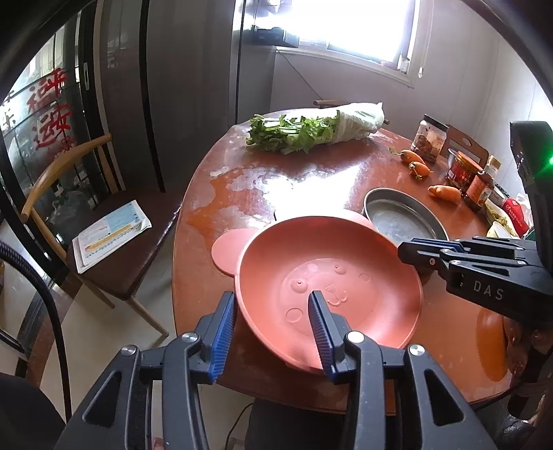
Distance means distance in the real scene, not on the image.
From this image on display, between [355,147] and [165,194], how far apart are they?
2.234 feet

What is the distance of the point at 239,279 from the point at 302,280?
60 millimetres

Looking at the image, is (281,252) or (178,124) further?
(178,124)

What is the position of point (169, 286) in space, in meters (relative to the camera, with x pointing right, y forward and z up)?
(-0.522, 0.951, -0.222)

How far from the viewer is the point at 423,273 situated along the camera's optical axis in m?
0.204

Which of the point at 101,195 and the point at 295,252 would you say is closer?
the point at 295,252

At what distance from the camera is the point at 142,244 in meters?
0.569

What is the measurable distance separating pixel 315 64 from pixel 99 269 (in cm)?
152.2

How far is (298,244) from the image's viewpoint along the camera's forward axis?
0.586ft

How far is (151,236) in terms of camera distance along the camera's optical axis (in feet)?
1.939

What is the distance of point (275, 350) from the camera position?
97 mm

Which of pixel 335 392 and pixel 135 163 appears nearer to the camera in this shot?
pixel 335 392

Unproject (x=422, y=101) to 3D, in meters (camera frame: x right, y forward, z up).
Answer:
(0.992, 0.920, 0.939)

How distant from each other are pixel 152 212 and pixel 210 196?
0.546 meters

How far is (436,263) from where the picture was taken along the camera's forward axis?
118mm

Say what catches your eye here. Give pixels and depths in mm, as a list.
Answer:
- chair (128,272): 498 mm
- round wooden table (311,173): 311 mm
- pink bear-face plate (328,277): 170 mm
- steel pan (403,216): 266 mm

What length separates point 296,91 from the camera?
44.69 inches

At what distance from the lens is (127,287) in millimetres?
474
